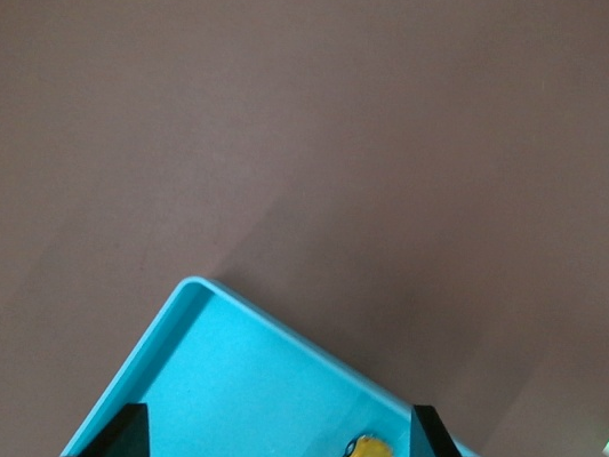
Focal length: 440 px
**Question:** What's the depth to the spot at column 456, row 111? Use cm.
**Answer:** 46.0 cm

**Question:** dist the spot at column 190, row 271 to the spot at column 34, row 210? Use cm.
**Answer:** 15.4 cm

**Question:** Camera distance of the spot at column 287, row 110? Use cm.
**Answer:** 44.2 cm

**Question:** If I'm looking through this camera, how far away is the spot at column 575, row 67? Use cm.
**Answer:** 47.4 cm

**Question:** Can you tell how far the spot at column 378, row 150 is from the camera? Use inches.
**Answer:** 17.8 in

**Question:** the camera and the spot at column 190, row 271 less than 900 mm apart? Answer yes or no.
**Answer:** Yes

